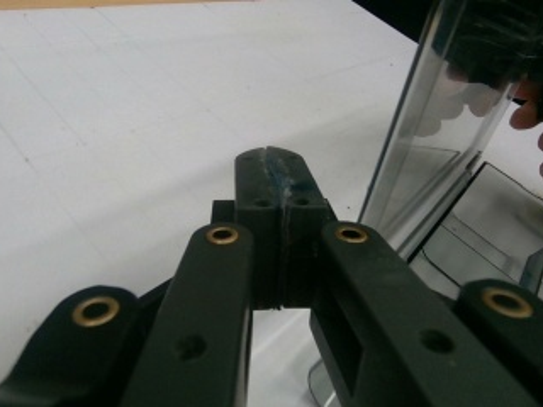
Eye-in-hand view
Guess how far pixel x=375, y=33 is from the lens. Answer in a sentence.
The camera is separated from pixel x=375, y=33 by 51.5 cm.

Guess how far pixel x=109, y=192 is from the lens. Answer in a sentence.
The camera is separated from pixel x=109, y=192 by 18.1 cm.

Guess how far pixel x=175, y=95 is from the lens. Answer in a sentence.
The camera is separated from pixel x=175, y=95 by 25.5 cm.

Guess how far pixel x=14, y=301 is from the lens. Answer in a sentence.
The camera is separated from pixel x=14, y=301 by 13.2 cm.

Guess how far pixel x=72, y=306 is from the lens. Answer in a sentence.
The camera is separated from pixel x=72, y=306 by 6.0 cm.

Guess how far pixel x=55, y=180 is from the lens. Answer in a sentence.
The camera is separated from pixel x=55, y=180 by 17.5 cm.

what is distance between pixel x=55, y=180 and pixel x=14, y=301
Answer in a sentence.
The Euclidean distance from pixel x=55, y=180 to pixel x=14, y=301 measures 6.5 cm.

